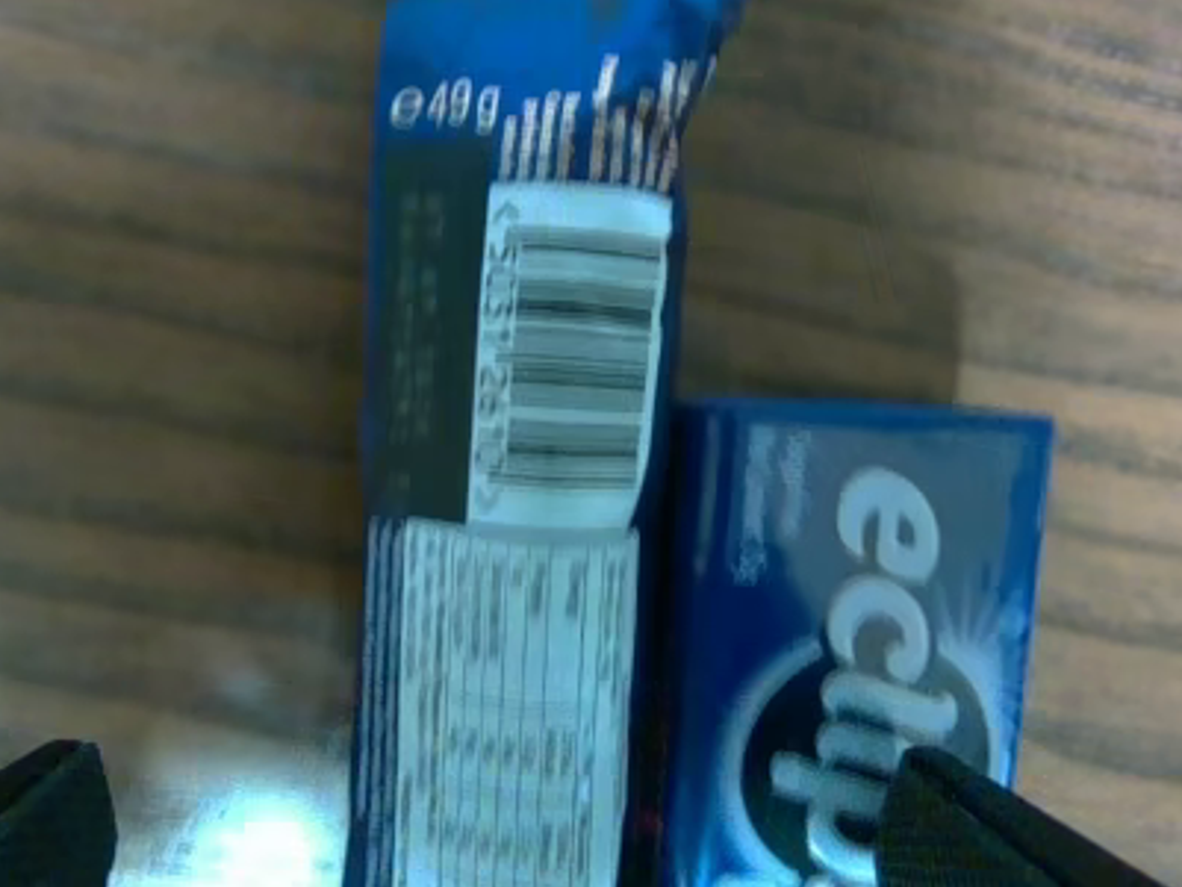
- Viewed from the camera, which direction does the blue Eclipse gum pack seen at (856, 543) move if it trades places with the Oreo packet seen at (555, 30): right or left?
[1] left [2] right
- 1
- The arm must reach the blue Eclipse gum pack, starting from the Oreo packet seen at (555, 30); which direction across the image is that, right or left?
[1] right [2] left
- 1
